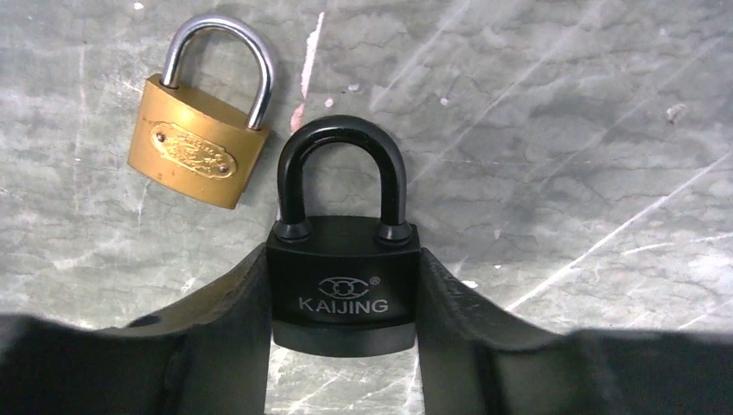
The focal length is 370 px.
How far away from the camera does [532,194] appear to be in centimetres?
13.6

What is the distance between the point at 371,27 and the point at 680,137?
109 mm

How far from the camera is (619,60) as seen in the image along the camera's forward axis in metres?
0.110

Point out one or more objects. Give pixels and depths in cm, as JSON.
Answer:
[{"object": "black KAIJING padlock", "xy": [343, 290], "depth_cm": 12.5}, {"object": "brass padlock", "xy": [200, 149], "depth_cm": 11.4}]

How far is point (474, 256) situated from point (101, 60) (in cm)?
14.6

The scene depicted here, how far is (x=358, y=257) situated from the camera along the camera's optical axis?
120 mm

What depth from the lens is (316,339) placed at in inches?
5.26

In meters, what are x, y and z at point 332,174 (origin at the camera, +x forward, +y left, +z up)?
(0.133, 0.012, 0.013)

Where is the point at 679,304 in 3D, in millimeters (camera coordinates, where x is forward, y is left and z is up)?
(168, -143, -43)

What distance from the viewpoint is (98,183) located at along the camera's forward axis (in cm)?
13.5

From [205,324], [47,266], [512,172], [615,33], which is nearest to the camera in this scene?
[205,324]

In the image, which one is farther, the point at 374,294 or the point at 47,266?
the point at 47,266

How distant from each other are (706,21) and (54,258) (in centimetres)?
24.4

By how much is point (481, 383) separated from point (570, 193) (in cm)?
9.6

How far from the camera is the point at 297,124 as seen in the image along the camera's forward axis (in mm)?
122

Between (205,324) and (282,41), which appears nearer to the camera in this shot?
(205,324)

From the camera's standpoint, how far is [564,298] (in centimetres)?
16.6

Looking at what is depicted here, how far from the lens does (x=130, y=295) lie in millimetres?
167
